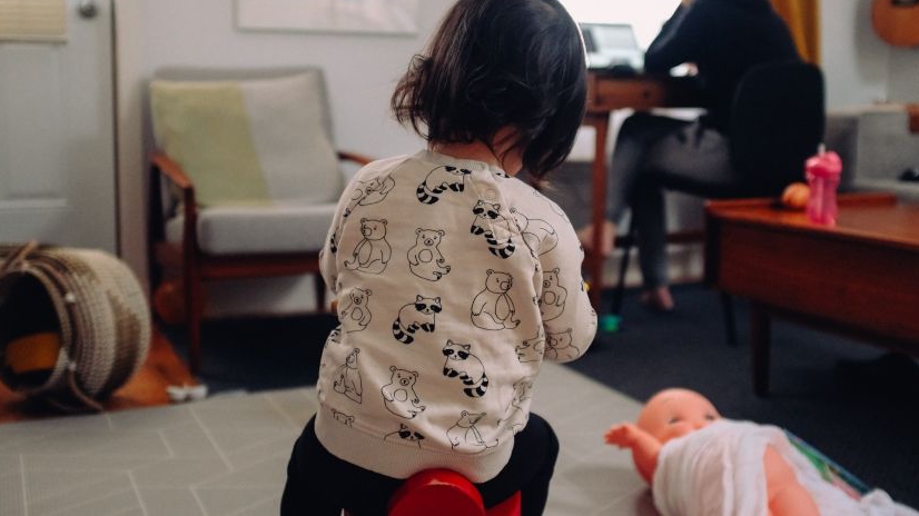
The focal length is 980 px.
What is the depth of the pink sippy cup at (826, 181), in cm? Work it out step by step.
Edge pixels: (826, 150), (817, 224)
True size ~ 16.8 cm
Size in the image = sqrt((826 - 817)**2 + (224 - 150)**2) = 75 px
Depth = focal length * true size / size in the image = 980 * 16.8 / 75 = 219.5 cm
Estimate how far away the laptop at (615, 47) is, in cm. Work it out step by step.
Edge pixels: (585, 51), (643, 52)
True size ~ 20.2 cm
Size in the image = sqrt((643 - 585)**2 + (52 - 51)**2) = 58 px
Depth = focal length * true size / size in the image = 980 * 20.2 / 58 = 341.3 cm
